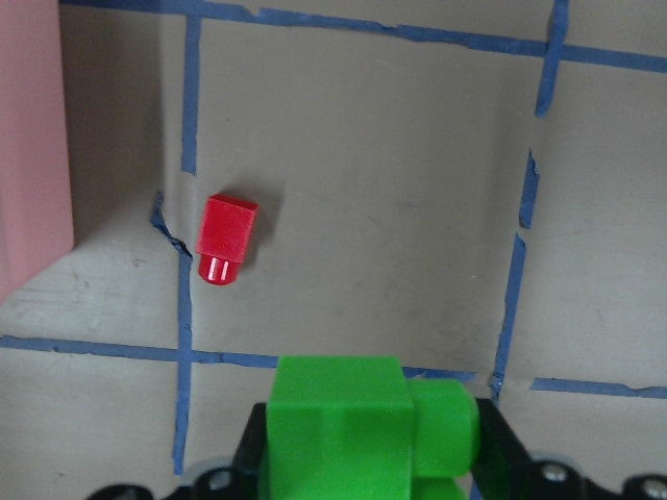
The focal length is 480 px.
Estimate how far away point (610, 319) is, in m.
0.367
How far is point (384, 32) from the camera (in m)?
0.317
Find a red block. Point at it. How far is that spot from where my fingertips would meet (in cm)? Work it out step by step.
Where the fingertips would meet: at (371, 424), depth ≈ 16.0 cm
Red block: at (227, 219), depth ≈ 30.9 cm
Ahead = object depth - fingertip depth = 30.9 - 16.0 = 14.9 cm
Right of the fingertips ≈ -8.1 cm
Down from the fingertips ≈ -7.7 cm
Total distance = sqrt(ahead^2 + right^2 + down^2) = sqrt(14.9^2 + (-8.1)^2 + (-7.7)^2) = 18.6 cm
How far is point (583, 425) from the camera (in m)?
0.386
